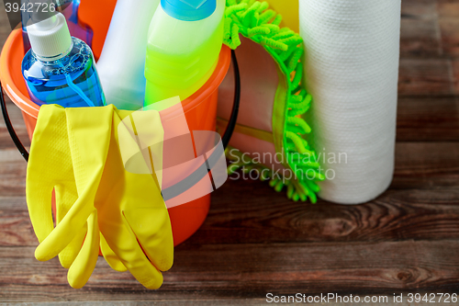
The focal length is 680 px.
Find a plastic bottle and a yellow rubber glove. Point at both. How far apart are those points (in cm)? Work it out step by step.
Plastic bottle: pixel (60, 66), depth ≈ 81.1 cm
Yellow rubber glove: pixel (115, 201), depth ≈ 83.1 cm
Gap across the image ≈ 17.3 cm
Depth gap = 83.1 − 81.1 = 2.0 cm
Distance = √(gap across the image² + depth gap²) = √(17.3² + 2.0²) = 17.4 cm
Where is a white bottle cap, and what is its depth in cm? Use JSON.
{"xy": [50, 37], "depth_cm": 77.2}
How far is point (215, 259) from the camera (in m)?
1.040
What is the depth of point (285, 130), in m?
1.001
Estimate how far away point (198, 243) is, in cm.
106.3
